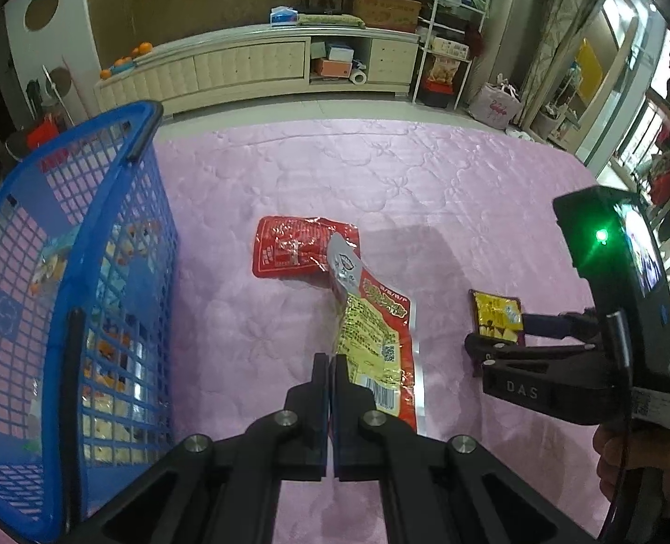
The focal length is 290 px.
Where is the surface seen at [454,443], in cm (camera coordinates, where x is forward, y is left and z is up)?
(6.3, -3.3, -4.6)

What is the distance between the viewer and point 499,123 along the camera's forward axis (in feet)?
4.40

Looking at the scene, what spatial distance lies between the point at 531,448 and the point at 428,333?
13.6 centimetres

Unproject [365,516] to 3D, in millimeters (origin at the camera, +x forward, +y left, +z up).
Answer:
(131, -21, -153)

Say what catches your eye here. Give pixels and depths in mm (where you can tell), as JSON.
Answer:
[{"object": "blue mesh basket", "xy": [90, 197]}, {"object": "wire rack", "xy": [445, 57]}, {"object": "long white cabinet", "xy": [249, 71], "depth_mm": 1091}, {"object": "red packet", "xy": [298, 246], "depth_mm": 230}]

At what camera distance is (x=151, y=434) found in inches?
4.74

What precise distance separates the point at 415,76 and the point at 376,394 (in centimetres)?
168.8

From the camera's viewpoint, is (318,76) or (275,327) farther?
(318,76)

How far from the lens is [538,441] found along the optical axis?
157 mm

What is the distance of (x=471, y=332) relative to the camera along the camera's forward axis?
20.8 centimetres

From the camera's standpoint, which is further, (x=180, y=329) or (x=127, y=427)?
(x=180, y=329)

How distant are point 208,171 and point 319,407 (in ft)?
0.97

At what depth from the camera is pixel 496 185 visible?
12.67 inches

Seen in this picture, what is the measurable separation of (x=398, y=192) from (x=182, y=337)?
245 mm

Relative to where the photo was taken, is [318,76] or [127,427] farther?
[318,76]

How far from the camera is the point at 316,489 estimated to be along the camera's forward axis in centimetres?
14.0

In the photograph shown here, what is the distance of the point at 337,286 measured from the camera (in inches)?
6.86

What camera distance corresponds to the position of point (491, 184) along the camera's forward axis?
322 mm
